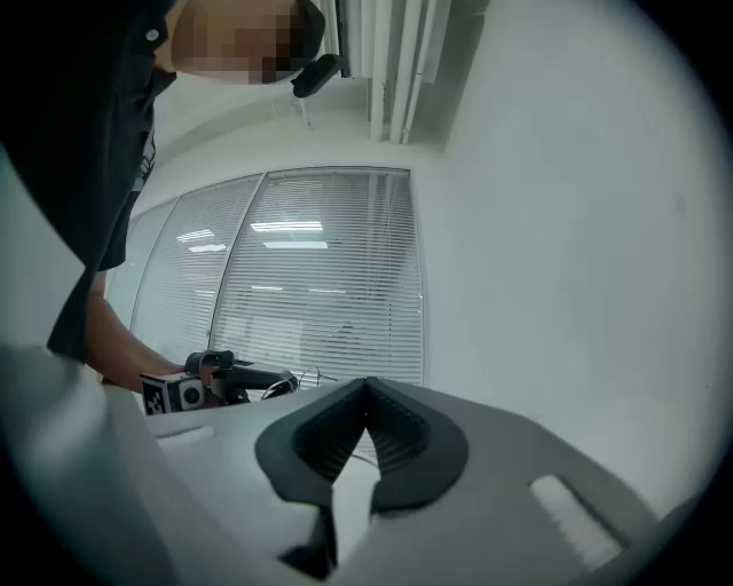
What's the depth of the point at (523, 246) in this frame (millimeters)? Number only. 428
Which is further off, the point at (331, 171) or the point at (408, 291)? point at (331, 171)
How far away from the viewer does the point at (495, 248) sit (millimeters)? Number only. 572
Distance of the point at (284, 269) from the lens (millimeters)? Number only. 785
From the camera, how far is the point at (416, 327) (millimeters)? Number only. 711
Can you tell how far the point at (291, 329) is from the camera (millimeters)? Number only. 701
